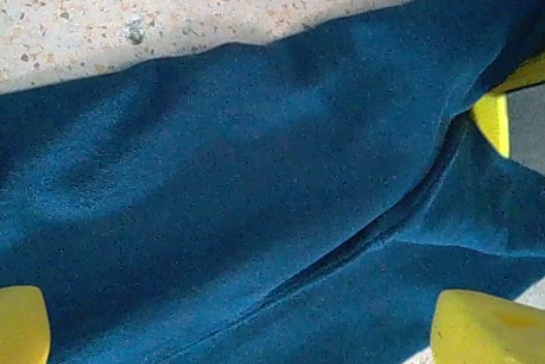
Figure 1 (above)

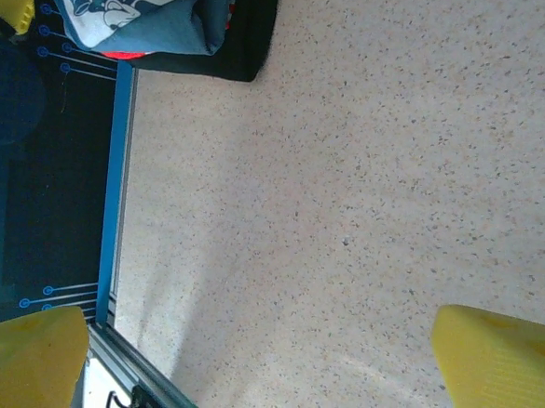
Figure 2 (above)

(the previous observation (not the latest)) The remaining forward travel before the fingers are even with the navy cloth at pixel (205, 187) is 109 mm.
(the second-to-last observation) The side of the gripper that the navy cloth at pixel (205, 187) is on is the left.
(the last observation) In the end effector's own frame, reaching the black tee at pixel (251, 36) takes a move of 4 mm left, 45 mm up and 377 mm forward.
